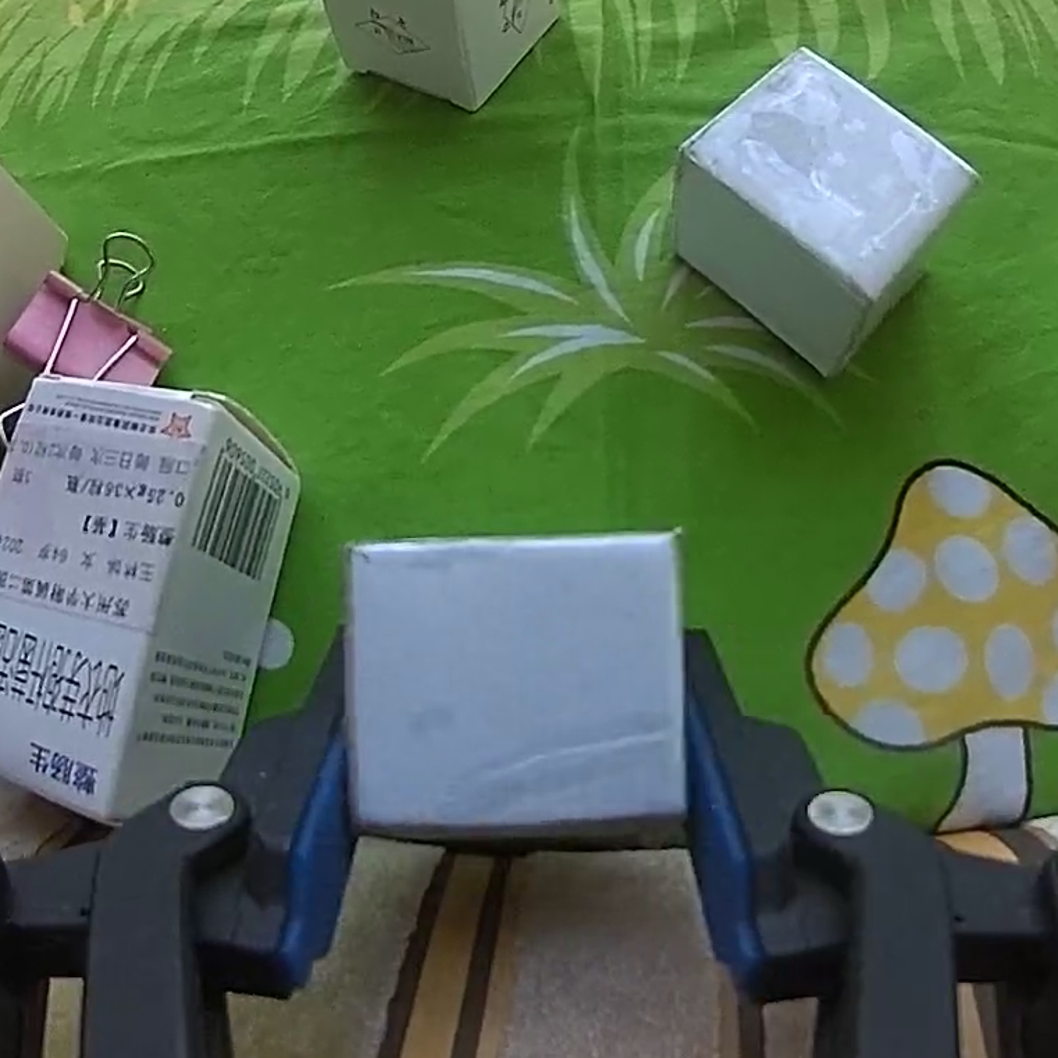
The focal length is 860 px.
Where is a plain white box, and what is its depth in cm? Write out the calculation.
Pixel: (515, 687)
Opposite edges: (346, 700), (686, 689)
Size in pixels = sqrt((686 - 346)^2 + (700 - 689)^2) = 340 px
Real size ≈ 3.9 cm
Distance from the camera = focal length * real size / size in pixels = 860 * 3.9 / 340 = 9.9 cm
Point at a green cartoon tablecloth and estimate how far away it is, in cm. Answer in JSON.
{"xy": [793, 423], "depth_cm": 15.9}
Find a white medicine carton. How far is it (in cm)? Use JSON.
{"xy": [125, 590], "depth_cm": 11.5}
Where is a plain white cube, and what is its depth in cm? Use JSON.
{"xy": [820, 228], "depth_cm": 13.6}
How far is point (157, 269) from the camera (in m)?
0.185
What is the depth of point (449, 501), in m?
0.159
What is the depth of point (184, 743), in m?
0.124
